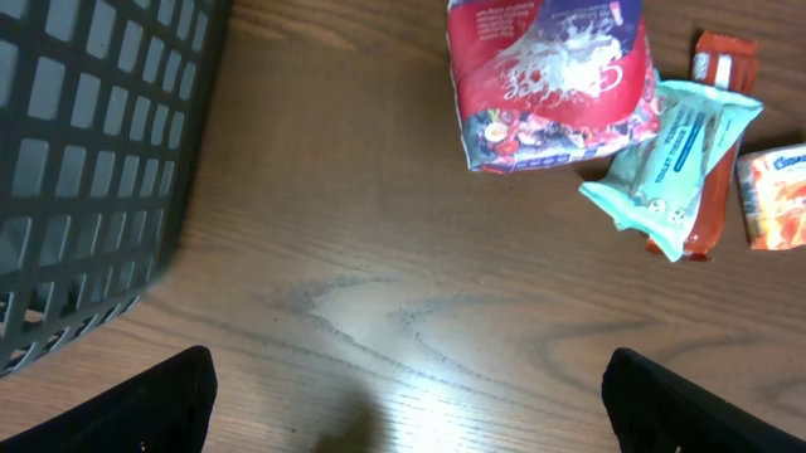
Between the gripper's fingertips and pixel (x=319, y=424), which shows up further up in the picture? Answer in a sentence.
The gripper's fingertips are further up in the picture.
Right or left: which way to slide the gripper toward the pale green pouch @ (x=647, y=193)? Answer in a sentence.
Pretty sure it's right.
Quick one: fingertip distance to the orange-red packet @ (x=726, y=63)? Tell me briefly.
Close to 14.0 inches.
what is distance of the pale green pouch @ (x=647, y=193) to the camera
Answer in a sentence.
I'd estimate 11.2 inches.
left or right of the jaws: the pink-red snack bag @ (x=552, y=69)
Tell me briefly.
Right, I think.
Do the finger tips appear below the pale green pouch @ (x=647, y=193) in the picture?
Yes.
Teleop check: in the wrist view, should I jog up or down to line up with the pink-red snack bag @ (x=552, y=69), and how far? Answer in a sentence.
Nudge it 1.9 inches up.
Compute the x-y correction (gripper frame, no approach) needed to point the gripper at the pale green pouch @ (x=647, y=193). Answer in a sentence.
The gripper should go 6.7 inches right and 1.3 inches down.
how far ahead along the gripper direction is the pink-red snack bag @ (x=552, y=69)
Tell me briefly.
Close to 8.5 inches.
